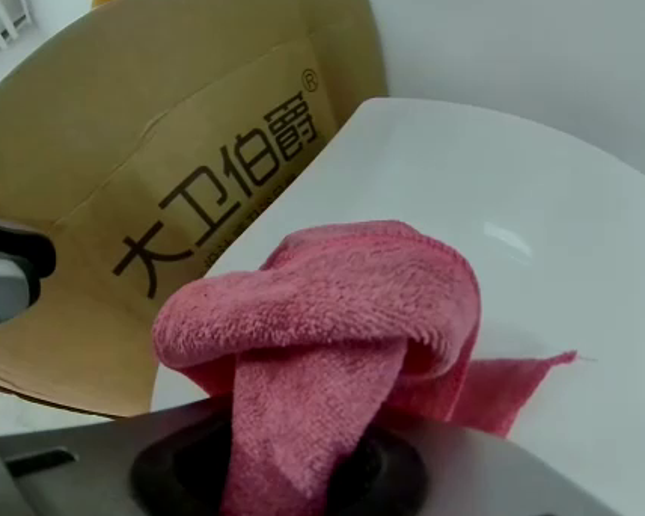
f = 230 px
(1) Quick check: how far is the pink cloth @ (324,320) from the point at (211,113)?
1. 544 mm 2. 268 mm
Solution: 2. 268 mm
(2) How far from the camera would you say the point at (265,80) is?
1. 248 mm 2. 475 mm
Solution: 1. 248 mm
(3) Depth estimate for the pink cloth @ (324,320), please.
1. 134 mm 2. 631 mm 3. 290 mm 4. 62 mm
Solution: 4. 62 mm
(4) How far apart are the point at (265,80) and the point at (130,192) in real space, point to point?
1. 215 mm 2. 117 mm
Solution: 1. 215 mm
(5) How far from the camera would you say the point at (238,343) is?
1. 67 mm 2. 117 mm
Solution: 1. 67 mm
